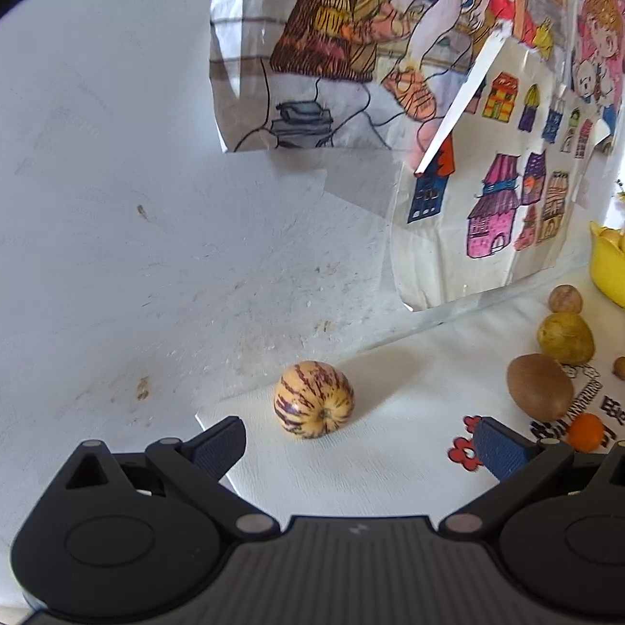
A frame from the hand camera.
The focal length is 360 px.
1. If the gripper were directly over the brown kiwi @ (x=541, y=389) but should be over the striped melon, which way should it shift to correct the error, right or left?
Left.
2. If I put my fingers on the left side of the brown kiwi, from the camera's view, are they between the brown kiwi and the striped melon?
Yes.
